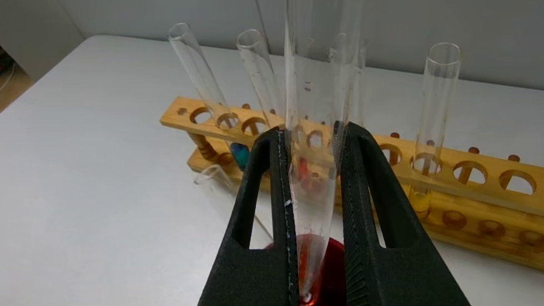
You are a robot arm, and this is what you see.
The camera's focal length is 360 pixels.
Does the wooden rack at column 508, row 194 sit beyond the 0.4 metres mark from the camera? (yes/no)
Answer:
no
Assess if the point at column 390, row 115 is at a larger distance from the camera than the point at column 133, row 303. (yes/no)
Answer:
yes
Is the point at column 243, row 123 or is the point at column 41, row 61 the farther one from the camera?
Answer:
point at column 41, row 61
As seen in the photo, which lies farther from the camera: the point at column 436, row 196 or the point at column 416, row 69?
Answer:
point at column 416, row 69
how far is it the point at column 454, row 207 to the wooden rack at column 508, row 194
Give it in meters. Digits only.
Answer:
0.079
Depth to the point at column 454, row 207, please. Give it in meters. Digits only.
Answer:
0.311
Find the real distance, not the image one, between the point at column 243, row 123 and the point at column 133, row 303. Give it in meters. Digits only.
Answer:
0.192
